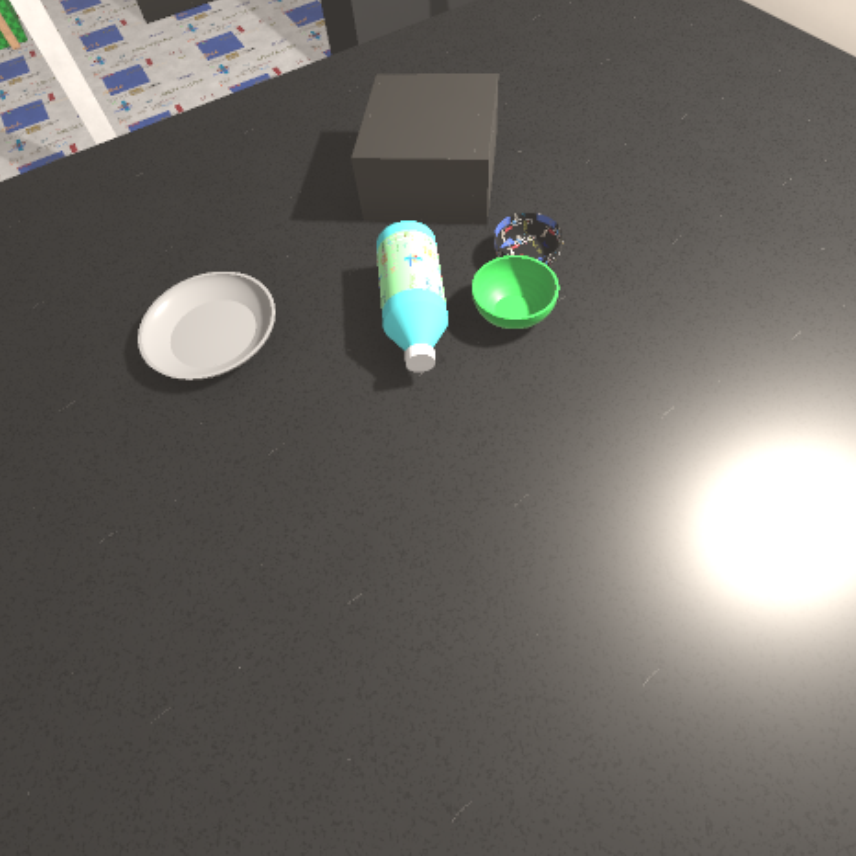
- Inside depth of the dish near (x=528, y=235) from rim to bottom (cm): 2.7
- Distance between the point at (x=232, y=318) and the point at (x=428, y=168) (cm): 28.5
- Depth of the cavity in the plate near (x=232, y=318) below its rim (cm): 1.9
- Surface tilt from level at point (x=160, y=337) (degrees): 30
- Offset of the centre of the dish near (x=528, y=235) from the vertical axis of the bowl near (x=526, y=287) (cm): 8.6
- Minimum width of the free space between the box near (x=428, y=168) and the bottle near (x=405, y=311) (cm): 6.7
